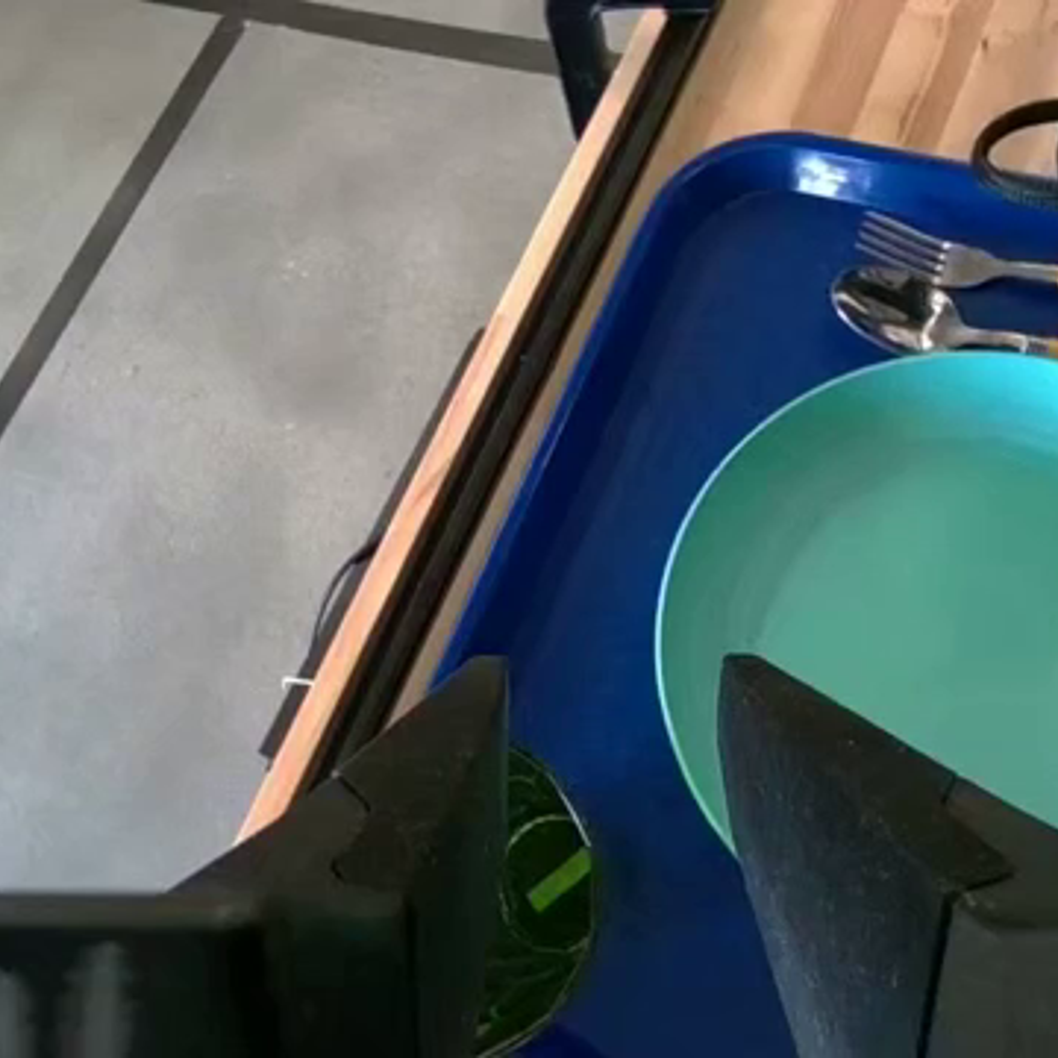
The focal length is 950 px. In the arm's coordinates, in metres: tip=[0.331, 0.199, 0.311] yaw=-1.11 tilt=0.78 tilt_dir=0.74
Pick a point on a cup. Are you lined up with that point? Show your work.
Cup: at (539, 886)
Going straight down, the gripper lands at: (771, 867)
Gap right in the picture ≈ -0.055 m
Gap up in the picture ≈ -0.013 m
Picture right, in the arm's axes = (cos(yaw), sin(yaw)) = (cos(-1.11), sin(-1.11)) = (0.445, -0.896)
Picture up, in the arm's axes = (-sin(yaw), cos(yaw)) = (0.896, 0.445)
Move = gap right × picture right + gap up × picture up = -0.055 × (0.445, -0.896) + (-0.013) × (0.896, 0.445) = (-0.036, 0.043) m
New position = tip + move = (0.331, 0.199) + (-0.036, 0.043) = (0.295, 0.242) m
Distance to move = √((-0.036)² + 0.043²) = 0.056 m
Lined up (within 0.02 m)? 0.056 ≥ 0.02, so no
